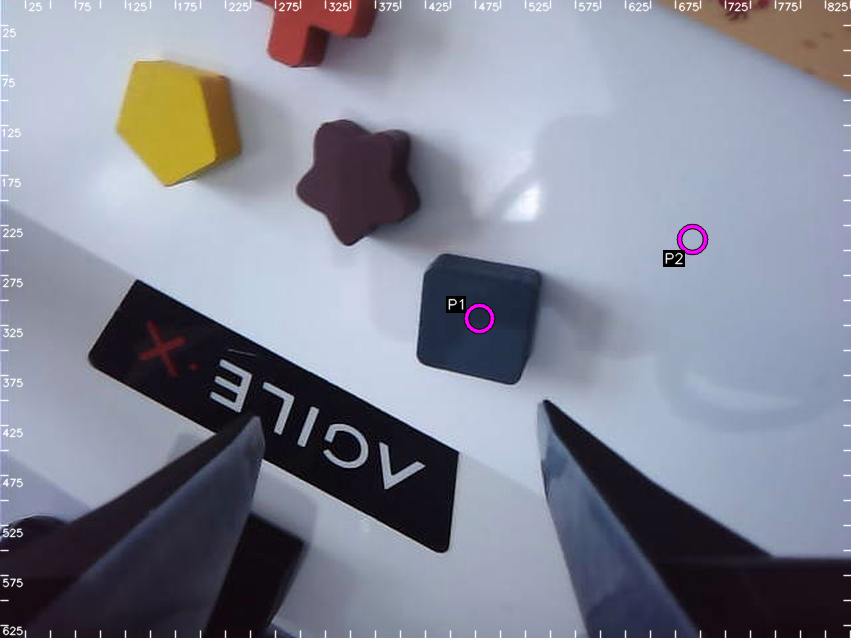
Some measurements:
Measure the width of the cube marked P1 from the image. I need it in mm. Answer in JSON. {"answer_mm": 32}
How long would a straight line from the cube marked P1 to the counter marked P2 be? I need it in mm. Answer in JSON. {"answer_mm": 57}
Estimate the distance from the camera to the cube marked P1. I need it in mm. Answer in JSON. {"answer_mm": 162}
